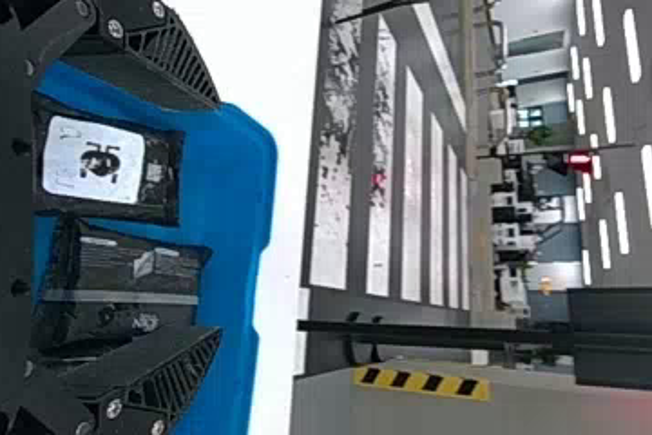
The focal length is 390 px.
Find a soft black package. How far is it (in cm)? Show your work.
Location: (120, 283)
Edges: (42, 281), (192, 315)
Size in the image = √((192 - 42)² + (315 - 281)²) = 154 px
Physical size ≈ 11.6 cm
Distance from the camera = focal length × physical size / size in the image = 390 × 11.6 / 154 = 29.4 cm
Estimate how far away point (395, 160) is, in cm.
333.5
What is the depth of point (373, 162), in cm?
291.7
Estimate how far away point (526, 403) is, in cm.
199.1
